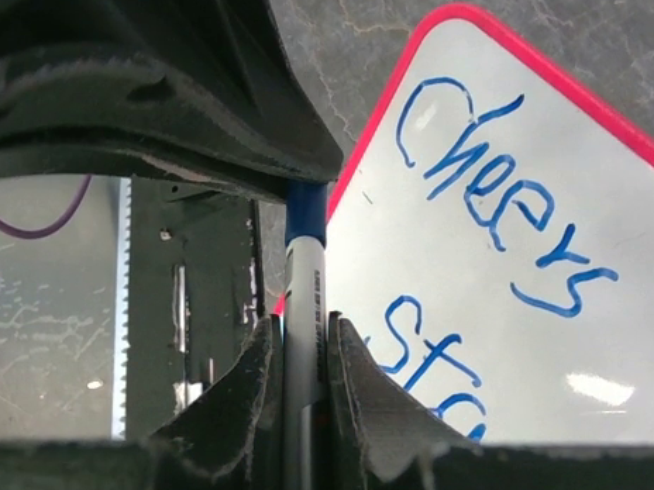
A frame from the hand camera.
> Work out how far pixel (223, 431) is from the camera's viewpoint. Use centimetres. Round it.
8 centimeters
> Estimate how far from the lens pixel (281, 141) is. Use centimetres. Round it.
15 centimeters
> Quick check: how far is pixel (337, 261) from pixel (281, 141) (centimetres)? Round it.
18 centimeters
